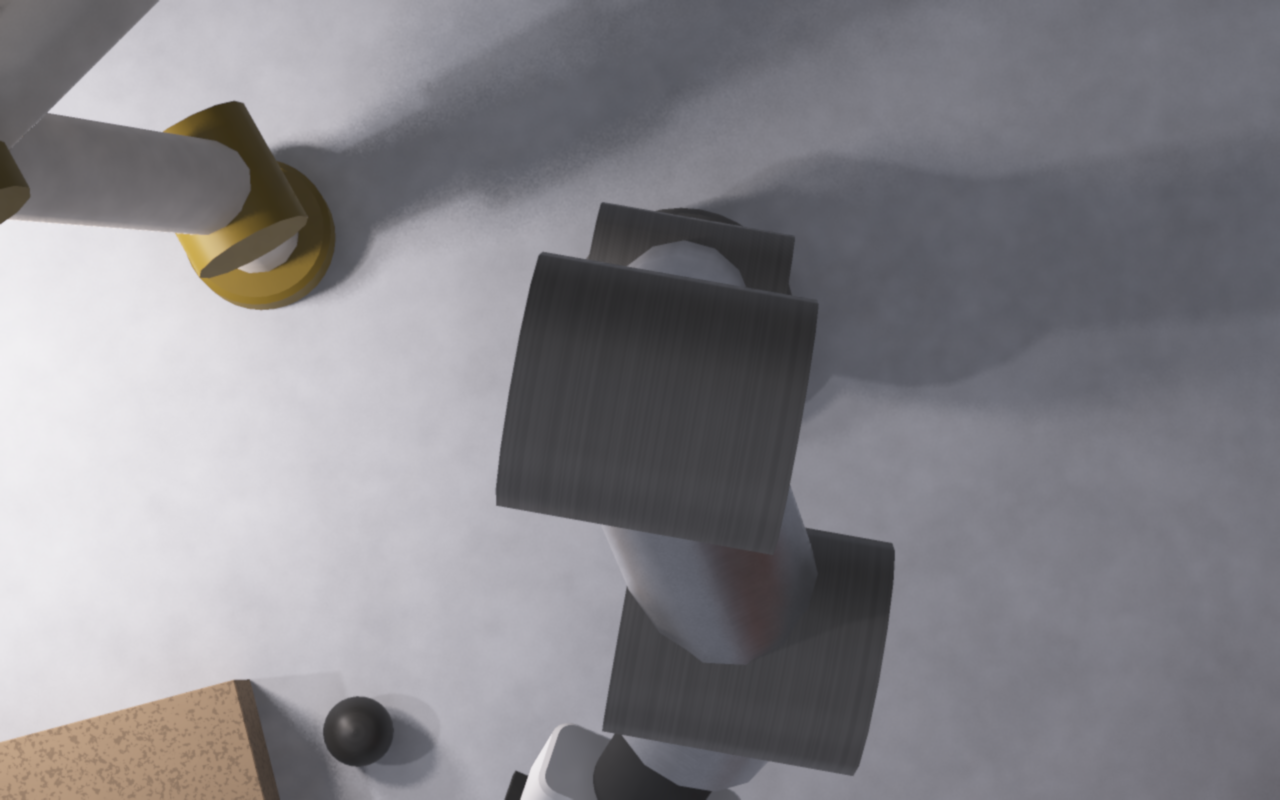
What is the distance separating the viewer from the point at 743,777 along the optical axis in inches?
51.54

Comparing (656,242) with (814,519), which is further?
(814,519)

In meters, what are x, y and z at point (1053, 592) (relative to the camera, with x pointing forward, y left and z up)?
(1.741, -0.256, -0.119)

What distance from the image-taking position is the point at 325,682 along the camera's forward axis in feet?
5.692

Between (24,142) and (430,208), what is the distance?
51.1 cm

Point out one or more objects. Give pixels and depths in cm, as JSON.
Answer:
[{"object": "ball", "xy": [358, 731], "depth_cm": 168.9}]

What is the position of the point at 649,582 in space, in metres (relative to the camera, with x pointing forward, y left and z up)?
(1.195, -0.004, -0.077)

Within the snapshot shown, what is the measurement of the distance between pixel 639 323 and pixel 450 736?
2.196 ft

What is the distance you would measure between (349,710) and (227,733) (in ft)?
0.250

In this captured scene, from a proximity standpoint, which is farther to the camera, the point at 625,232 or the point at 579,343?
the point at 625,232

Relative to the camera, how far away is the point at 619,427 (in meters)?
1.109

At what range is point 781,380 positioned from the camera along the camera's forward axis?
3.636 feet

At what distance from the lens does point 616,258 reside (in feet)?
5.291

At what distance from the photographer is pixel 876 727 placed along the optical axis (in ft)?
5.684

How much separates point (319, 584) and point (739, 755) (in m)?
0.530

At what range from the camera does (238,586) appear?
1.741 meters

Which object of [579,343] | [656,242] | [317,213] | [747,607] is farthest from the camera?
[317,213]

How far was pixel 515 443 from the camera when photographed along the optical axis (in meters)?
1.114
